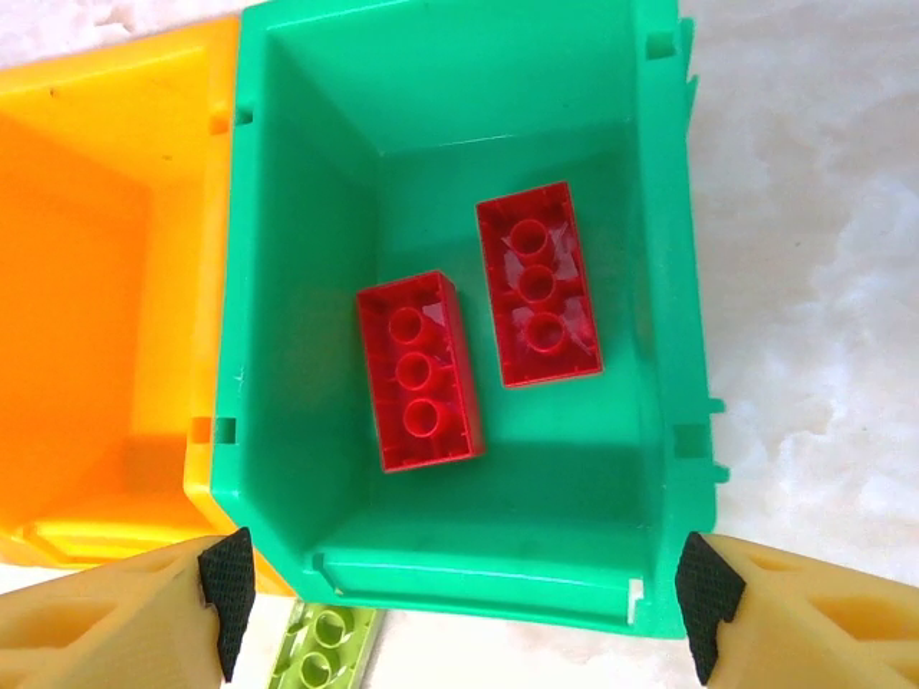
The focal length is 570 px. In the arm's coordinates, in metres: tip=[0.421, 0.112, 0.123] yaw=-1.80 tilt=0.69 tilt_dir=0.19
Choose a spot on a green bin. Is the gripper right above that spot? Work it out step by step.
Green bin: at (303, 287)
Spot straight below the gripper: (561, 502)
Offset right in the picture ≈ -0.072 m
Offset up in the picture ≈ 0.070 m
Picture right, in the arm's axes = (cos(yaw), sin(yaw)) = (cos(-1.80), sin(-1.80)) = (-0.227, -0.974)
Picture up, in the arm's axes = (-sin(yaw), cos(yaw)) = (0.974, -0.227)
Move = offset right · picture right + offset up · picture up = -0.072 · (-0.227, -0.974) + 0.070 · (0.974, -0.227) = (0.085, 0.054) m
Target = tip + move = (0.421, 0.112) + (0.085, 0.054) = (0.506, 0.166) m
Distance to move = √(0.085² + 0.054²) = 0.101 m
Lined up (within 0.02 m)? 0.101 ≥ 0.02, so no
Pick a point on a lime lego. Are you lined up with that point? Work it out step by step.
Lime lego: at (328, 648)
Spot straight below the gripper: (561, 502)
Offset right in the picture ≈ -0.085 m
Offset up in the picture ≈ -0.054 m
Picture right, in the arm's axes = (cos(yaw), sin(yaw)) = (cos(-1.80), sin(-1.80)) = (-0.227, -0.974)
Picture up, in the arm's axes = (-sin(yaw), cos(yaw)) = (0.974, -0.227)
Move = offset right · picture right + offset up · picture up = -0.085 · (-0.227, -0.974) + (-0.054) · (0.974, -0.227) = (-0.033, 0.095) m
Target = tip + move = (0.421, 0.112) + (-0.033, 0.095) = (0.388, 0.207) m
Distance to move = √((-0.033)² + 0.095²) = 0.101 m
Lined up (within 0.02 m)? 0.101 ≥ 0.02, so no
